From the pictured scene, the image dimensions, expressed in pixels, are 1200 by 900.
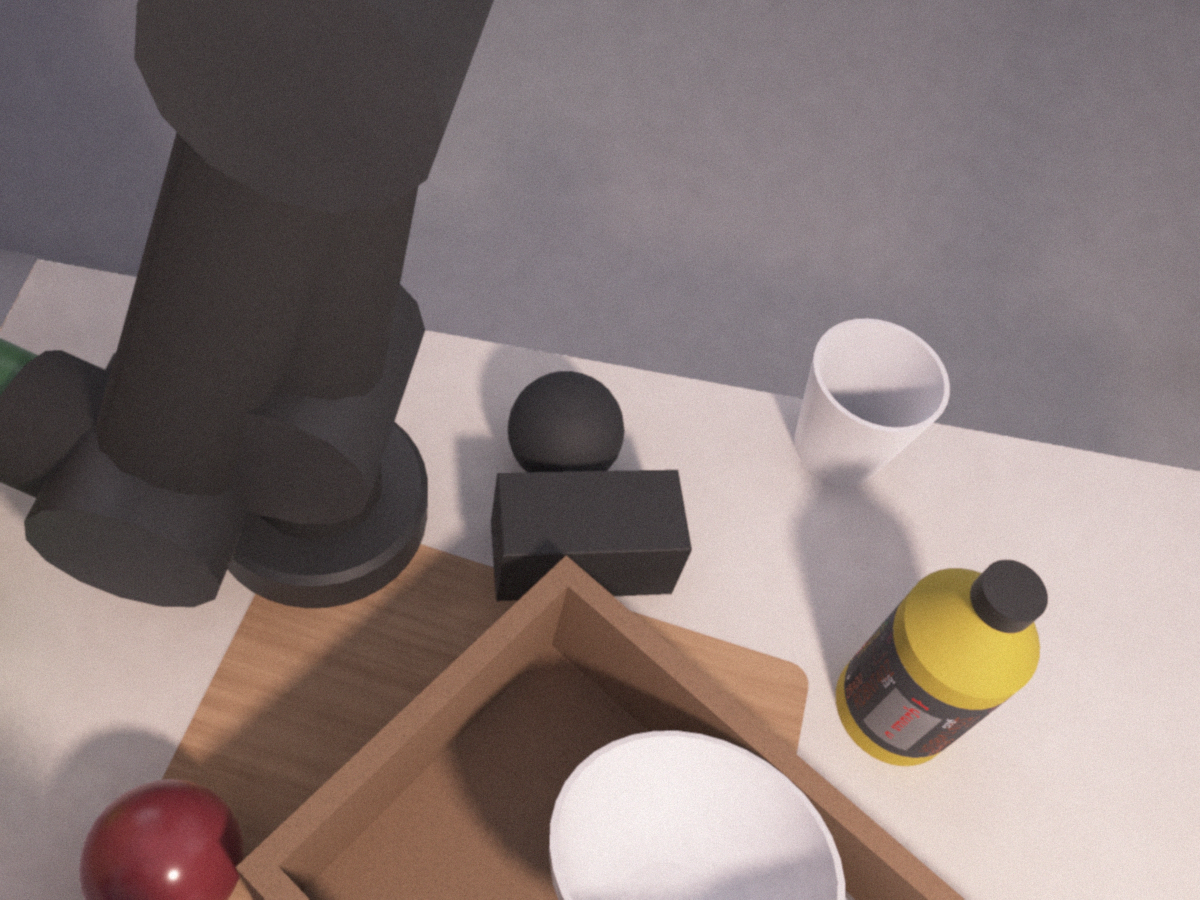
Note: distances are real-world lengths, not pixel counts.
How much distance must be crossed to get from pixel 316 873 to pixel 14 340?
364 millimetres

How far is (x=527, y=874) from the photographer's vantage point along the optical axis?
0.54 m

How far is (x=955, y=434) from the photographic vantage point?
724mm

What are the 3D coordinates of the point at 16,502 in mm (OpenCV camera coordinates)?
(-313, 28, 605)

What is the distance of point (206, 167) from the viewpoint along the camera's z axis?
14.39 inches

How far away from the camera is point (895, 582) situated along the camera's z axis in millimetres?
658

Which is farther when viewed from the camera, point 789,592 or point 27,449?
point 789,592

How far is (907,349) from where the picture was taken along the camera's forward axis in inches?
26.18

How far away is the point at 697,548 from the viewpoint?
65.1 centimetres

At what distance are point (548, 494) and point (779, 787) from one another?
0.622 ft

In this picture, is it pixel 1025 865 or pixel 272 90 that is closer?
pixel 272 90

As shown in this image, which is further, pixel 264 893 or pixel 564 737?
pixel 564 737

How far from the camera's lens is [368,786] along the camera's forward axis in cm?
48.8

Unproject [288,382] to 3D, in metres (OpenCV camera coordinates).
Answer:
(-0.128, -0.028, 0.464)

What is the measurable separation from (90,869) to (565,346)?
4.954ft

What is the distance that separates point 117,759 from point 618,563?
26.2 cm

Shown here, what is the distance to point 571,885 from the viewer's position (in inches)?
18.36

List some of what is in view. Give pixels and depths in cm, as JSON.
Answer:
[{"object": "ball", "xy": [162, 846], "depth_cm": 46.1}, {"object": "bottle", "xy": [942, 661], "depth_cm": 51.2}]
